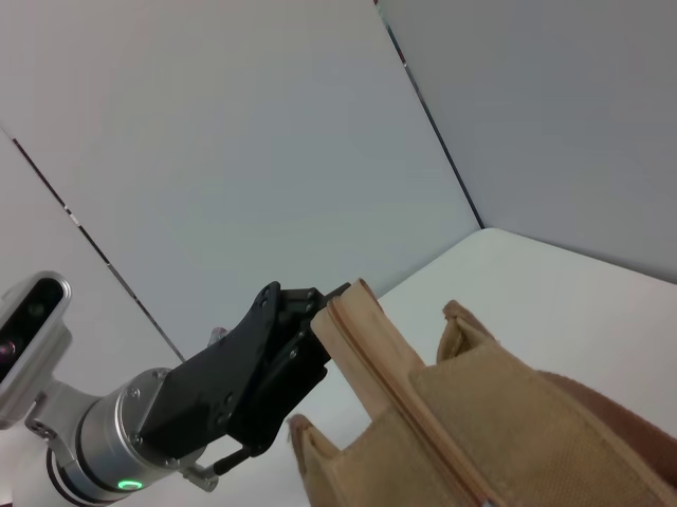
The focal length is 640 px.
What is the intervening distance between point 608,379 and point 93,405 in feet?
1.185

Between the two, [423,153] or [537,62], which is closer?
[537,62]

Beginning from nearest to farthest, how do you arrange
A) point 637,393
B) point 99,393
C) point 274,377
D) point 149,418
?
point 274,377, point 149,418, point 637,393, point 99,393

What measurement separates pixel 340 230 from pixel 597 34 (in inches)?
15.36

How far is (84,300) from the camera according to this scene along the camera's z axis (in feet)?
2.319

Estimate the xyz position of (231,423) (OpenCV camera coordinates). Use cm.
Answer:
(-5.2, 7.6, 28.9)

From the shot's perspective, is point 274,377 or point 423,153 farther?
point 423,153

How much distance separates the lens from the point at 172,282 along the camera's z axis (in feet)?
2.403

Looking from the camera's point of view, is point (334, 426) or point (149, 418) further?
point (334, 426)

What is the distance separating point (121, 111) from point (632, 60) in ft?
1.584

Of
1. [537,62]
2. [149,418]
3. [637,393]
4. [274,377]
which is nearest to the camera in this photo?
[274,377]

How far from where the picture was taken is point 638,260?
57.9 centimetres

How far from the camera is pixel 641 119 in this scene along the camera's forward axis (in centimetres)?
47.5

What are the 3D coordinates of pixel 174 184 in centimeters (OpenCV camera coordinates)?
(-18.8, -7.8, 70.4)

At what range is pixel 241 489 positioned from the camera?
59.8 cm

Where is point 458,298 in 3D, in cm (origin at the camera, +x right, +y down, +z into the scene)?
(12.1, 4.7, 68.7)

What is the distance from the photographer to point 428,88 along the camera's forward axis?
2.418 feet

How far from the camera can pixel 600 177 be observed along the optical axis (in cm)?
55.8

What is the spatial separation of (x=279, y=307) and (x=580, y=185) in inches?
14.41

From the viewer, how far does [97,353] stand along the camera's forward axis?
726 millimetres

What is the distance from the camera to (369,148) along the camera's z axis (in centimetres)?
76.5

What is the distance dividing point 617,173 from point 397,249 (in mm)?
326

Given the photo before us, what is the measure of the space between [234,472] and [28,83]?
0.431 meters
